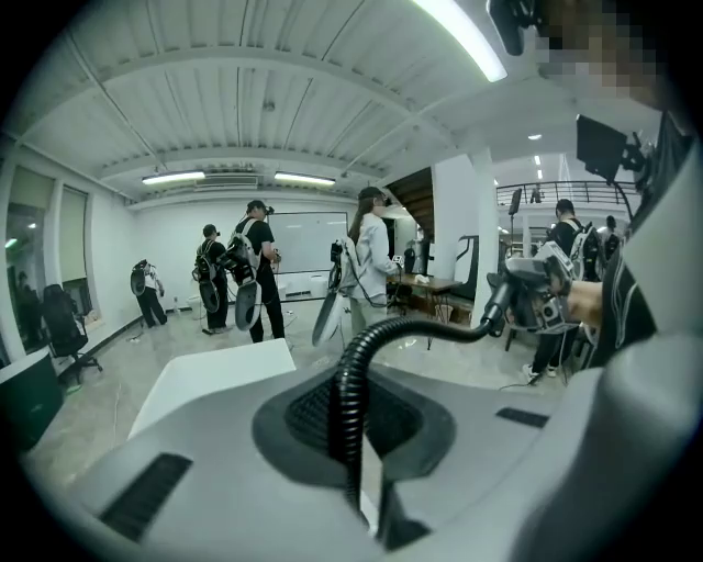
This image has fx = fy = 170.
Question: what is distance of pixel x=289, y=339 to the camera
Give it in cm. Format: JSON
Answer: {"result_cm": 192.6}

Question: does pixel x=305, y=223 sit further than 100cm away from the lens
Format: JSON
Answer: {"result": true}

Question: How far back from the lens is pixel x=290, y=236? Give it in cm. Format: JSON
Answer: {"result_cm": 219.3}

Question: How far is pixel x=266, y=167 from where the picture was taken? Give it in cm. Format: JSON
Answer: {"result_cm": 253.6}

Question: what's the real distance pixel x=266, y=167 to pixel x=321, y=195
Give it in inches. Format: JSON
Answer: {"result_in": 56.8}

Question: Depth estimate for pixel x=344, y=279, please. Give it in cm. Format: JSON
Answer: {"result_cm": 108.4}

